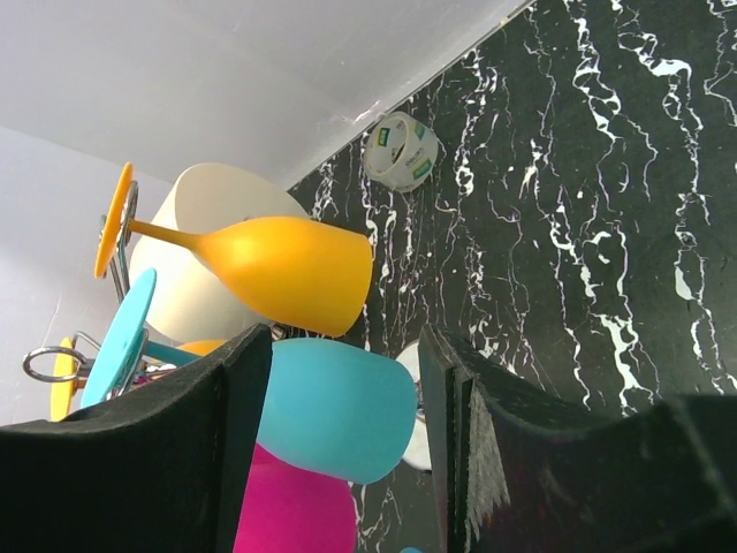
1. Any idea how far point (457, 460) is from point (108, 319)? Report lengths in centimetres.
Estimated: 83.7 centimetres.
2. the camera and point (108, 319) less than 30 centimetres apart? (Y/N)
N.
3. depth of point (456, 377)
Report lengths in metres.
About 0.097 metres from the camera.
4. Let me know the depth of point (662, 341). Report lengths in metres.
Approximately 0.336 metres.
